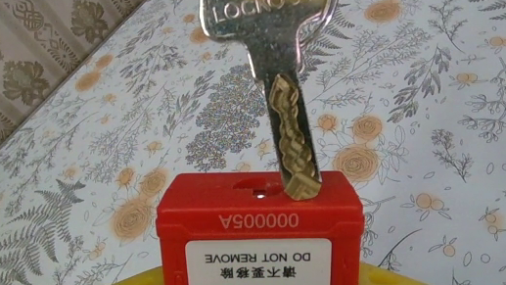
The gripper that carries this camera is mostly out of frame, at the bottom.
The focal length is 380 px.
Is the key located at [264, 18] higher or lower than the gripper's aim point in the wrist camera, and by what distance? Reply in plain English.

Shift 62 millimetres up to line up.

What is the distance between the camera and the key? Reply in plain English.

68 millimetres from the camera.

